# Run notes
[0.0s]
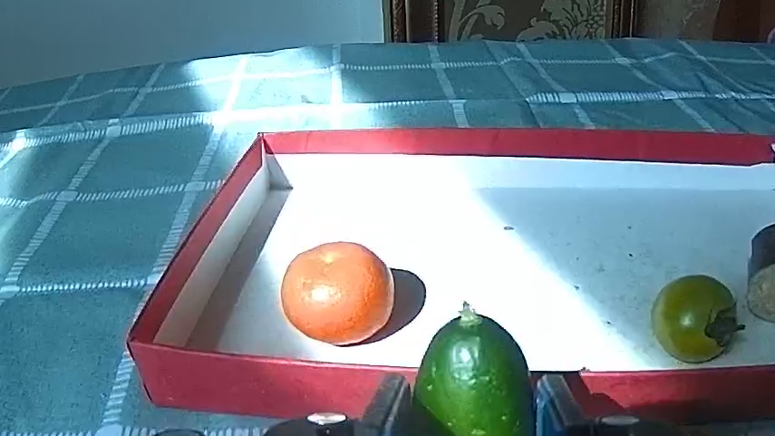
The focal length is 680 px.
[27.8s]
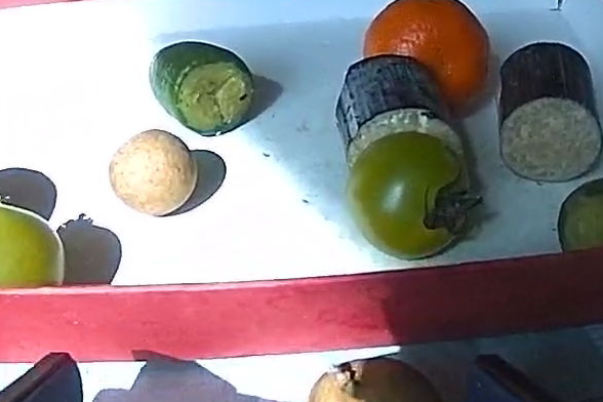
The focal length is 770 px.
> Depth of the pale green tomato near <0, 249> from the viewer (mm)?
181 millimetres.
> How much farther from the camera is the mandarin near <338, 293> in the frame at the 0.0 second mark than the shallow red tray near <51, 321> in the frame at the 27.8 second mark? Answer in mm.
73 millimetres.
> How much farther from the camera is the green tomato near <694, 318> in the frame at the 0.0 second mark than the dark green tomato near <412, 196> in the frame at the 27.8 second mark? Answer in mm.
47 millimetres.
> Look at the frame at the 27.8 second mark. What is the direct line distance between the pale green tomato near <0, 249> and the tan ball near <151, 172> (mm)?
55 millimetres.
